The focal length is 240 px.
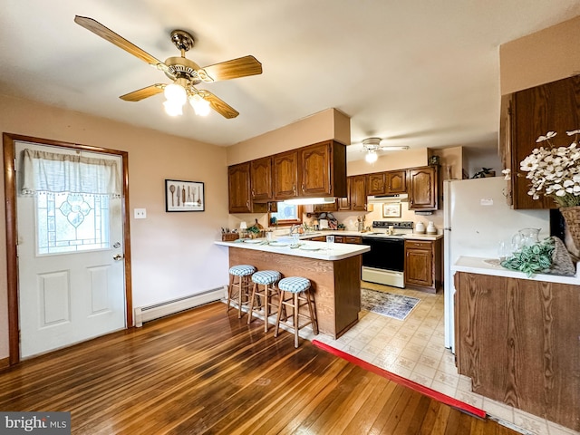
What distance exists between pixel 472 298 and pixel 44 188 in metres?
3.87

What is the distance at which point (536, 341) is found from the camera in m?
1.51

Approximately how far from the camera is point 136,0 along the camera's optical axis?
122 cm

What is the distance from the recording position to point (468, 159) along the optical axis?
474 cm

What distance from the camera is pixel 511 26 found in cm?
143

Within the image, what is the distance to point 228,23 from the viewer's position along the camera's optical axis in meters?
1.38

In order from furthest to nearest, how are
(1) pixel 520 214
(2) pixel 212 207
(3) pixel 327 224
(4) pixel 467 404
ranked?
1. (3) pixel 327 224
2. (2) pixel 212 207
3. (1) pixel 520 214
4. (4) pixel 467 404

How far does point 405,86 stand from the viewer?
210 centimetres

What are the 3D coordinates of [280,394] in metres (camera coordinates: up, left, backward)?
(-1.30, 0.07, -1.77)

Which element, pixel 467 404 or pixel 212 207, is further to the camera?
pixel 212 207

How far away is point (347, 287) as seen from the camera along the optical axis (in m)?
2.71

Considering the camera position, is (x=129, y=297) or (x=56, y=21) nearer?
(x=56, y=21)

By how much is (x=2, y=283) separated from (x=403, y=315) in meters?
4.16

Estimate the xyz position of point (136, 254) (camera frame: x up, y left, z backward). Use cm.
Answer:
(-45, 188, -295)

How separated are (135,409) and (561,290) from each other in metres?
2.84

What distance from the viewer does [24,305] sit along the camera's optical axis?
2264mm

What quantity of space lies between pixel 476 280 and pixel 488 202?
81 cm

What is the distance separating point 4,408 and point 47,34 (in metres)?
2.50

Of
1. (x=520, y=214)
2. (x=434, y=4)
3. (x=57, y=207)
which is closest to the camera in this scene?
(x=434, y=4)

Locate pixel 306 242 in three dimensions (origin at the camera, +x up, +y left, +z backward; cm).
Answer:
(-35, -23, -335)

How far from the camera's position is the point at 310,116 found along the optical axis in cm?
273

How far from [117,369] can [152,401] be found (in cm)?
65

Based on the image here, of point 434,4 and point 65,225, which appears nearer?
point 434,4
